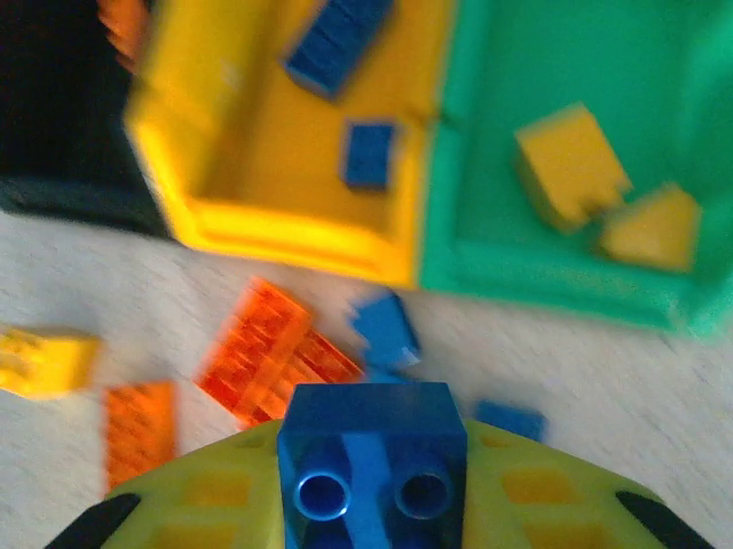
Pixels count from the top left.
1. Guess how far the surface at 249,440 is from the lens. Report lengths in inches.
Roughly 3.2 in.
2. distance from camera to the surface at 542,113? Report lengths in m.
I'd say 0.226 m.
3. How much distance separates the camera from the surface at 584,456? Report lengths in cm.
It's about 20.7 cm away.
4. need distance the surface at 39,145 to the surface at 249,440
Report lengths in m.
Around 0.268 m, point to point.
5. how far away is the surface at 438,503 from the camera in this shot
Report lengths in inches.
Somewhere near 2.8 in.
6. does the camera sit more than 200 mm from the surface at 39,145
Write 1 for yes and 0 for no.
1
